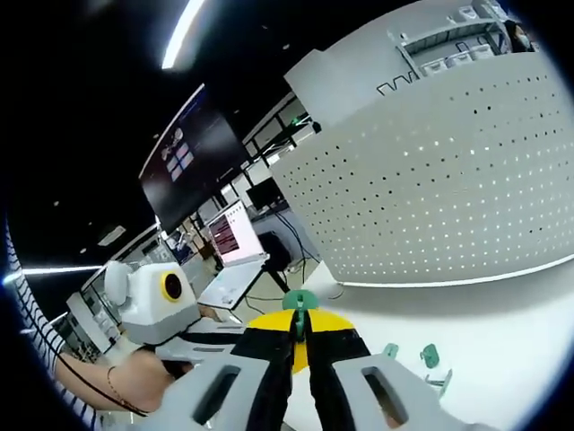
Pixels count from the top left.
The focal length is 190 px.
Prompt: Along the viewing direction, how far away is the pegboard located at column 448, row 180?
A) 20.9 cm
B) 37.6 cm
Response: A)

Prompt: How much farther off is the point at column 291, row 80 than the point at column 343, row 127?
A) 107.3 cm
B) 207.7 cm
C) 777.3 cm
D) 401.8 cm
Response: B)

Prompt: am i right that the point at column 170, row 341 is further from camera than the point at column 193, row 332
A) Yes
B) No
Response: B)

Prompt: Give me the depth of the small green mounting plate located at column 299, row 301.
A) 3.8 cm
B) 12.8 cm
C) 7.0 cm
Response: B)

Prompt: How far does the point at column 194, row 155 lie from the point of view of this shot?
A) 55.7 cm
B) 29.9 cm
Response: A)

Prompt: Which is closer: the point at column 445, row 232, the point at column 241, row 138?
A) the point at column 445, row 232
B) the point at column 241, row 138
Response: A)

Prompt: what is distance between the point at column 343, row 127 and the small green mounting plate located at column 299, row 301
A) 78.6 cm
B) 45.5 cm
C) 135.7 cm
D) 26.4 cm
Response: D)

